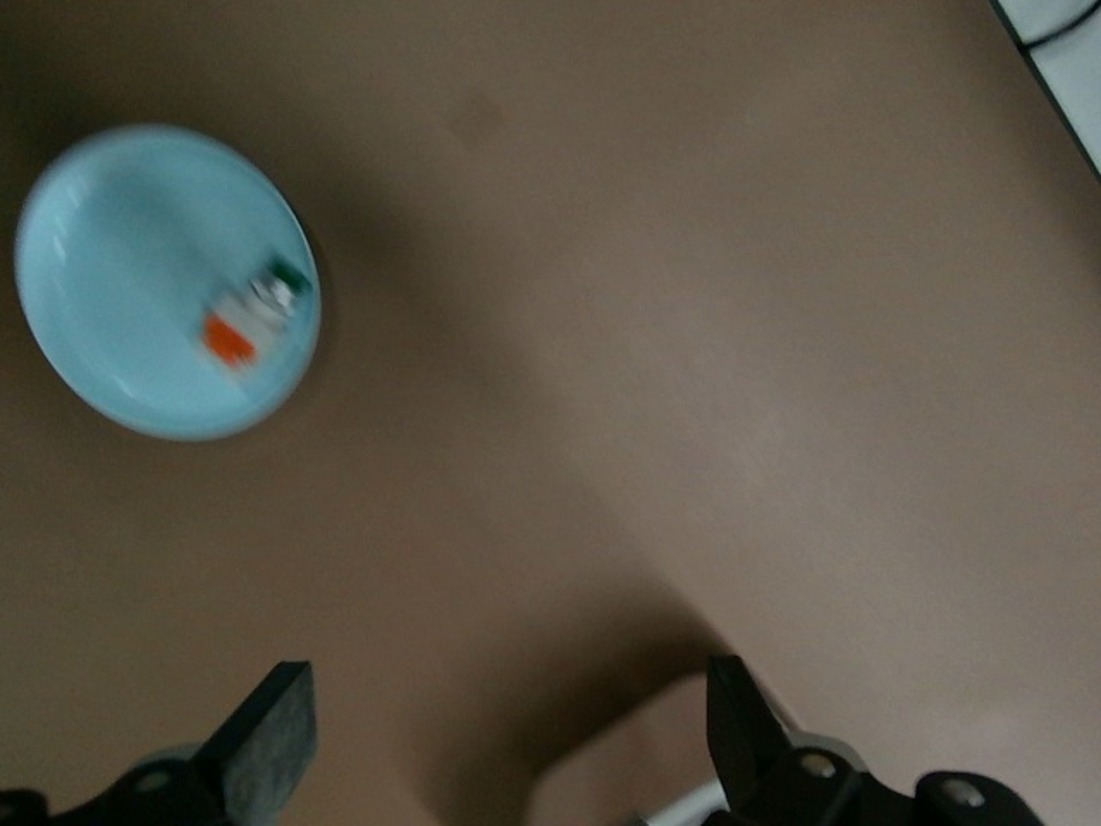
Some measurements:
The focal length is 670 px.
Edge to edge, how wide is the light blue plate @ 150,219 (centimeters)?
18.2 centimeters

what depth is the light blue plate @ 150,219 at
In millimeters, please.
412 millimeters

